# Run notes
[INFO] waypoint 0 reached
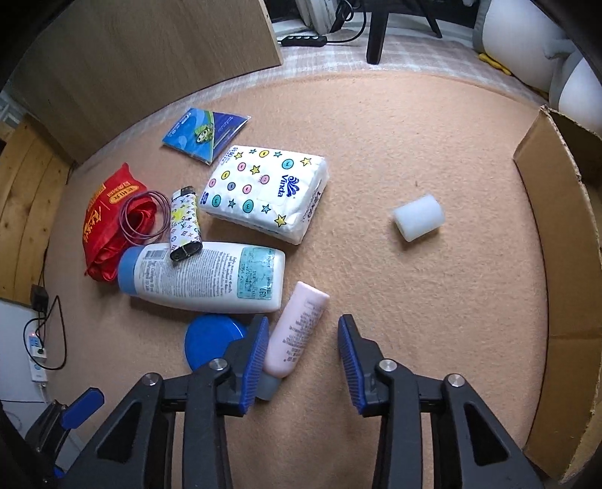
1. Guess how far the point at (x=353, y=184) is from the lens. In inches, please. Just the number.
5.9
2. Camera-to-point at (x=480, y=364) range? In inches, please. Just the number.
4.0
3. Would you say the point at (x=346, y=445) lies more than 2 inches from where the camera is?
Yes.
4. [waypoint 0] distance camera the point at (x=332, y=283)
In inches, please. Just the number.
5.4
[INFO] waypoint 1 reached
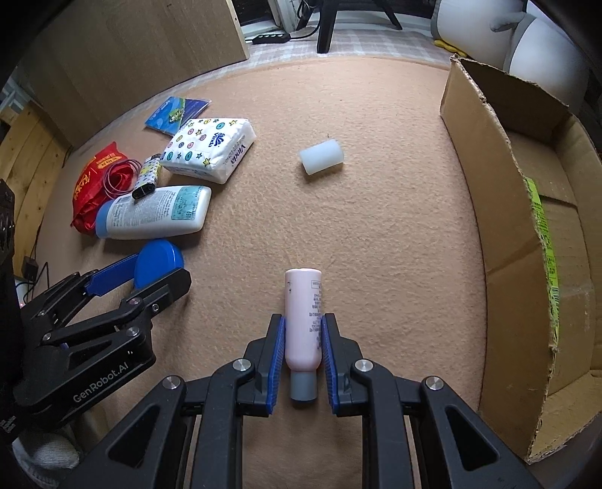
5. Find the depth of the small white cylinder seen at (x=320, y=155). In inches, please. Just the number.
5.7
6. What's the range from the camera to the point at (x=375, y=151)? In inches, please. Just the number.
6.0
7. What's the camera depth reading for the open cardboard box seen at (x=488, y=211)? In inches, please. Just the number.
4.2
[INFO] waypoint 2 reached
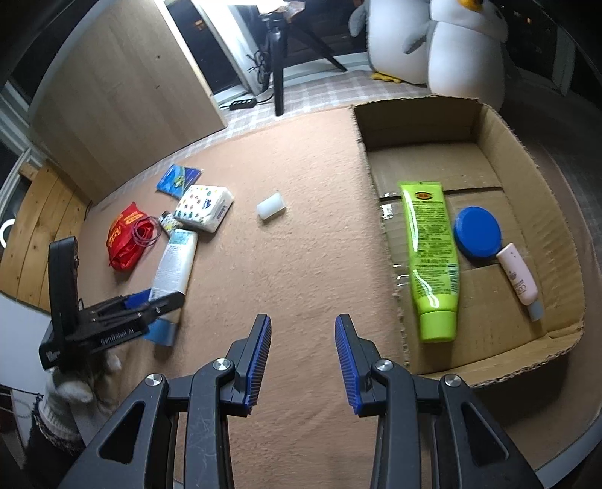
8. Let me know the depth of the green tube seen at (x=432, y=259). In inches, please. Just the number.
6.5
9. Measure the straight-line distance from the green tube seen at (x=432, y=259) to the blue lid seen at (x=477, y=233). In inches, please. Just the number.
2.2
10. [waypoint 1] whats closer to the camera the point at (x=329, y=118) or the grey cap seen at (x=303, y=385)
grey cap seen at (x=303, y=385)
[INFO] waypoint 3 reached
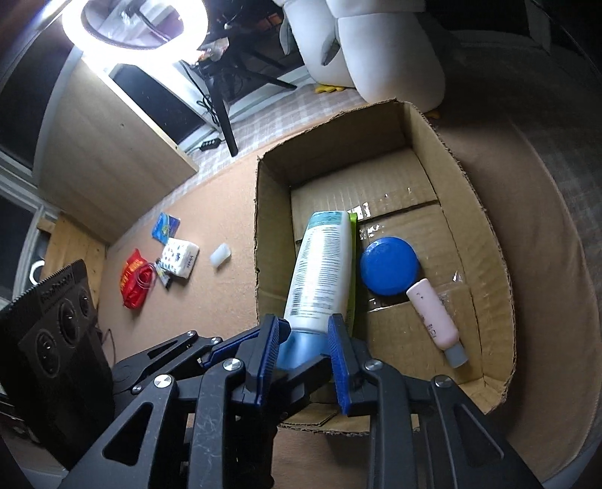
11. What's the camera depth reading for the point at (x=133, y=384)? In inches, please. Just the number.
3.7
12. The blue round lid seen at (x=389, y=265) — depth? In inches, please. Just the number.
7.1
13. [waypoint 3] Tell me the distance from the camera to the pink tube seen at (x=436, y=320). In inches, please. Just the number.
5.5
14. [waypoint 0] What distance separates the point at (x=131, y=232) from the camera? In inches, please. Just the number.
6.5
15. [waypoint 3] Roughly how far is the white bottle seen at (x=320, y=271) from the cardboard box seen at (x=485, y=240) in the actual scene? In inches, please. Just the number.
4.8
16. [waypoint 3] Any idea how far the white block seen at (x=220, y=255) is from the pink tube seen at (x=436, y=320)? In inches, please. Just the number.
10.1
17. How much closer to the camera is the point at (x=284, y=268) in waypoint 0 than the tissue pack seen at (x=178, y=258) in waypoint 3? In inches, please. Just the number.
7.1
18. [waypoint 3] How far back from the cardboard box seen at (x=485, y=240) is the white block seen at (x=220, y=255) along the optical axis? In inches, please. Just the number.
6.9
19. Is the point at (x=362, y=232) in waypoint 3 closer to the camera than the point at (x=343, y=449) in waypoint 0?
No.
